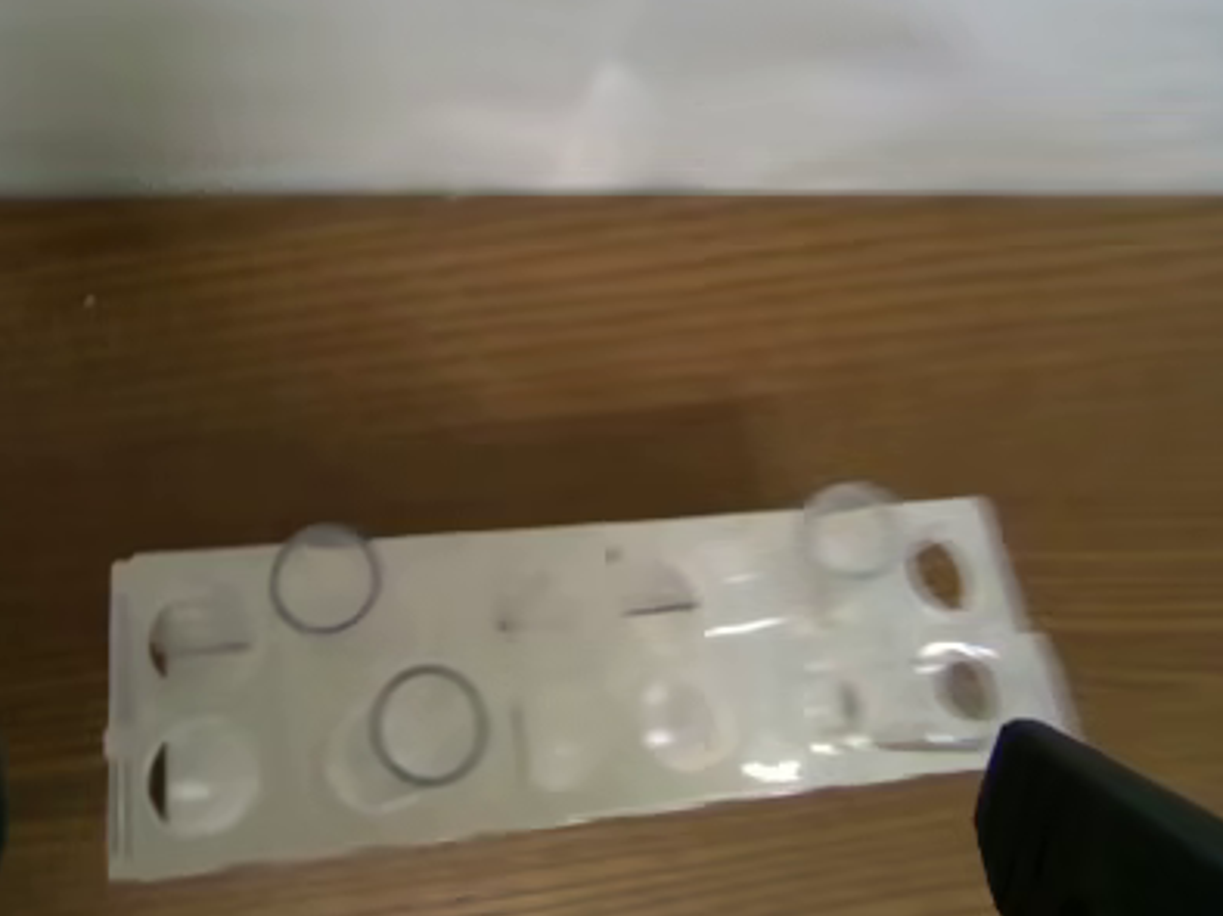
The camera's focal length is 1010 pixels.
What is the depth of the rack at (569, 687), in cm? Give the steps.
Real size ≈ 18.3 cm
Edges: (110, 720), (1021, 597)
Size in pixels = √((1021 − 110)² + (720 − 597)²) = 919 px
Distance from the camera = focal length × real size / size in pixels = 1010 × 18.3 / 919 = 20.1 cm
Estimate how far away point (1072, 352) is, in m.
0.353
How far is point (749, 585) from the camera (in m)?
0.202
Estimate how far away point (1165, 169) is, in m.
0.374
